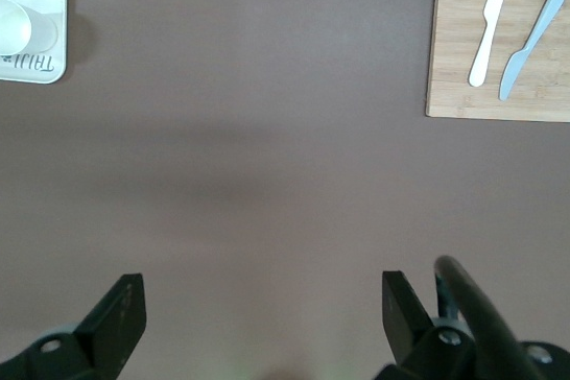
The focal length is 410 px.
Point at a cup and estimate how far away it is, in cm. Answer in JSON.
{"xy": [9, 29], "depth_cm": 57.3}
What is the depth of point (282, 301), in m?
0.682
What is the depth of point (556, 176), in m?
0.645
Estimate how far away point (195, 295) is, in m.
0.683
